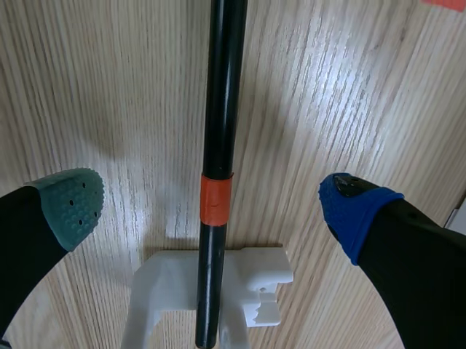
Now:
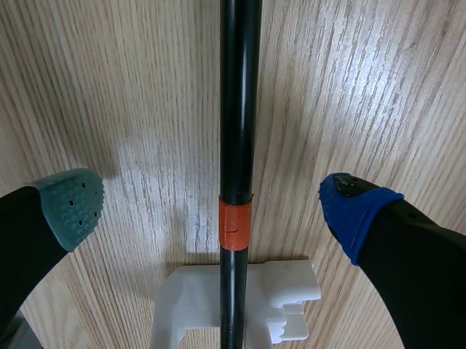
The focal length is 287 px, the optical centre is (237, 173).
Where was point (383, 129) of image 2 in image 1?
[351, 122]
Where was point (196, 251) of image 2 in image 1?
[175, 236]
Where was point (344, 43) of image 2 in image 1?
[318, 40]
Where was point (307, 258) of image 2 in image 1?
[281, 246]
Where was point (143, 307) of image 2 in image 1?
[118, 294]
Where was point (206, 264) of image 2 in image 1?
[184, 249]
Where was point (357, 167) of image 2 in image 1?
[328, 157]
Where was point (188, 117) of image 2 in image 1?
[175, 100]
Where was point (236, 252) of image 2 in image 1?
[215, 228]
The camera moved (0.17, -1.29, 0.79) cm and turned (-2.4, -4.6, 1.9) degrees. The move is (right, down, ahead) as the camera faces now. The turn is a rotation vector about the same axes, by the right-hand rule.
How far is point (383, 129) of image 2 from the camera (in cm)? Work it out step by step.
In image 1: (351, 122)
Lens distortion: small
Corrected for the turn = (351, 122) rotated by (2.4, 4.6, -1.9) degrees = (378, 103)
Parallax in y = 103 - 129 = -26 px
Pixels from centre = 103 - 173 = -70 px
Depth = (focal length × move down - pixels from centre × move ahead) / parallax = (287 × (-1.29) - (-70) × 0.79) / (-26) = (-370.23 - (-55.3)) / (-26) = -314.93 / (-26) = 12.1 cm
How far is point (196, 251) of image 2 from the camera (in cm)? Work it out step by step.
In image 1: (175, 236)
Lens distortion: small
Corrected for the turn = (175, 236) rotated by (2.4, 4.6, -1.9) degrees = (201, 224)
Parallax in y = 224 - 251 = -27 px
Pixels from centre = 224 - 173 = 51 px
Depth = (focal length × move down - pixels from centre × move ahead) / parallax = (287 × (-1.29) - 51 × 0.79) / (-27) = (-370.23 - 40.29) / (-27) = -410.52 / (-27) = 15.2 cm
